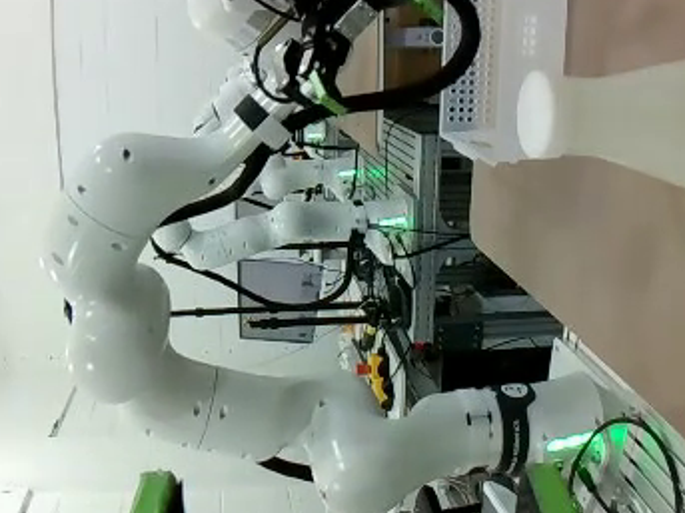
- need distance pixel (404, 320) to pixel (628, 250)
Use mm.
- 1504 millimeters.
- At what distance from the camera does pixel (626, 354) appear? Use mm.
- 616 millimeters.
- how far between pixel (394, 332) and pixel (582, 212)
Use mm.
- 1506 millimeters.
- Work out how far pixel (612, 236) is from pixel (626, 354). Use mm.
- 111 millimeters.
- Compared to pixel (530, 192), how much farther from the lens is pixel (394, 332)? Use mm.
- 1353 millimeters.
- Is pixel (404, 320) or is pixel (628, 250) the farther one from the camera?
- Pixel (404, 320).
